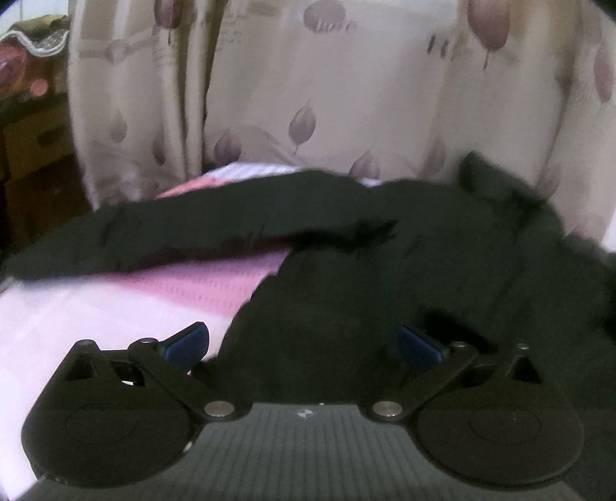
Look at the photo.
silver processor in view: no
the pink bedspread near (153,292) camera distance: 8.6in
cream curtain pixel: (346,96)
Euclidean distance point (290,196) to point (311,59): 13.7in
